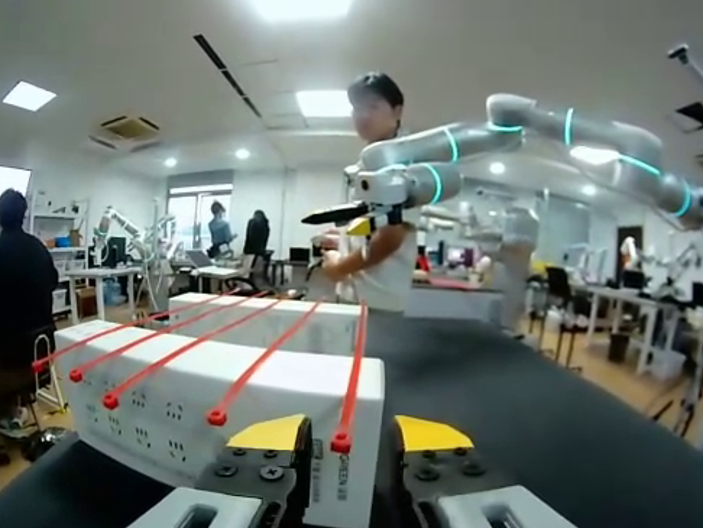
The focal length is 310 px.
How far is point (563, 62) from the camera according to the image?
5.323 feet

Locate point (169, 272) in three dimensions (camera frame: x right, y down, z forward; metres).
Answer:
(-1.821, 0.058, 2.699)

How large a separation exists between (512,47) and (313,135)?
2786 millimetres

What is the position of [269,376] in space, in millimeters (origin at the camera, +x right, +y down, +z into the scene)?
(-46, 63, 161)

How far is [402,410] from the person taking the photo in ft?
1.097

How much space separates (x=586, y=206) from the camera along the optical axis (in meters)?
4.556

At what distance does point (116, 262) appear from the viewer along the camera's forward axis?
9.873 feet

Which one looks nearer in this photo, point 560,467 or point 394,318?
point 560,467

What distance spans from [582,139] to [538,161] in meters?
4.230

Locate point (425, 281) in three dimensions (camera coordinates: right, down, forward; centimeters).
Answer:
(49.8, 11.3, 201.1)

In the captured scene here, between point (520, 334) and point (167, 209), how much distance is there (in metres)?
6.167

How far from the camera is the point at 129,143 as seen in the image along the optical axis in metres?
3.450

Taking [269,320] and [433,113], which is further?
[433,113]

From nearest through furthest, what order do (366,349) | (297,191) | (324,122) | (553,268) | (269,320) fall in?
1. (269,320)
2. (366,349)
3. (553,268)
4. (324,122)
5. (297,191)

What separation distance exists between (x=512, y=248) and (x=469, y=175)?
9.296 ft

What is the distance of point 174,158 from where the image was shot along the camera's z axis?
427.7 centimetres

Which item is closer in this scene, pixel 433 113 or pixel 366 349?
pixel 366 349

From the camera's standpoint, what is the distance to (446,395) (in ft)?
1.225

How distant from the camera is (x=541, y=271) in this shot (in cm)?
454.1

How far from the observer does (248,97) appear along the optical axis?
2836 mm

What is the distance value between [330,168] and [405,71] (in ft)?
9.272

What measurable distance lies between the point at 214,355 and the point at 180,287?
577.0 centimetres

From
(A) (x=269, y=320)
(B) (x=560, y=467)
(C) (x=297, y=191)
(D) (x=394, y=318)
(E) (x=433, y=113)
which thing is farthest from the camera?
(C) (x=297, y=191)
